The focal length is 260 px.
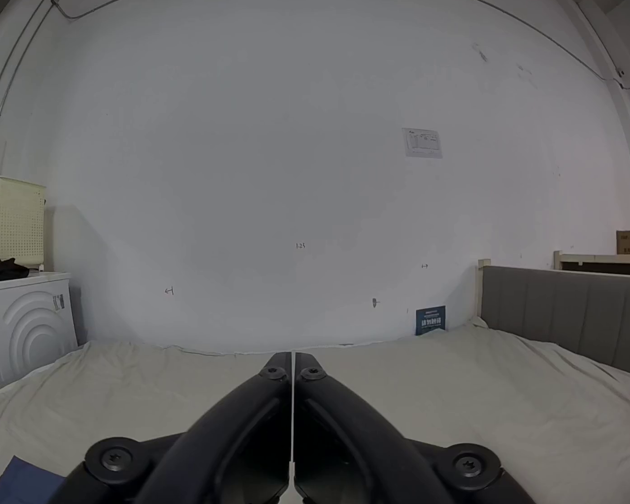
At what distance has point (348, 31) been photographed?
1.156 metres

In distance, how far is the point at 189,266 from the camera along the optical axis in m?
1.100

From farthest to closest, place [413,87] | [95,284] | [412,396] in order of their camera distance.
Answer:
[413,87] → [95,284] → [412,396]

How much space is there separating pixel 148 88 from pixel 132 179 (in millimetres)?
563

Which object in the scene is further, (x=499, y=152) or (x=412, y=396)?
(x=499, y=152)

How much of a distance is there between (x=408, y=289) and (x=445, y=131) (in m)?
0.888

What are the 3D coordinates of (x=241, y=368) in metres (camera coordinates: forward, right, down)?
(0.876, -0.267, 0.439)

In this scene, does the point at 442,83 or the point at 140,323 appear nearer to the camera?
the point at 140,323

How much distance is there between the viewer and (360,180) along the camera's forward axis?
117.3 cm

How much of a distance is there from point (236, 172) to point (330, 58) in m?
0.829

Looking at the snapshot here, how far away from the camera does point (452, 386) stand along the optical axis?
0.642 meters

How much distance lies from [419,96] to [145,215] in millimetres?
1597

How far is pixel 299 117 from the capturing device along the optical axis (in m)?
1.139

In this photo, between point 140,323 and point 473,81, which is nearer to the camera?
point 140,323

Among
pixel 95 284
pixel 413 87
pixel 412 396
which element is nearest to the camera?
pixel 412 396

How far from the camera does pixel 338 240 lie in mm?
1165

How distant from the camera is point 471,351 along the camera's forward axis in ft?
2.762

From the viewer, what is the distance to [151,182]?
1.073 meters

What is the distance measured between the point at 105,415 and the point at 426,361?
104.2cm

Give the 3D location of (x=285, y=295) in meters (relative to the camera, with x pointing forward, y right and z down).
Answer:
(1.142, -0.133, 0.197)

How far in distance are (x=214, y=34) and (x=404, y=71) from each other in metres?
1.152

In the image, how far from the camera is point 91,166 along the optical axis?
1.029 meters

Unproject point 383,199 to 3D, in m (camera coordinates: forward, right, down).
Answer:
(1.185, 0.329, -0.248)
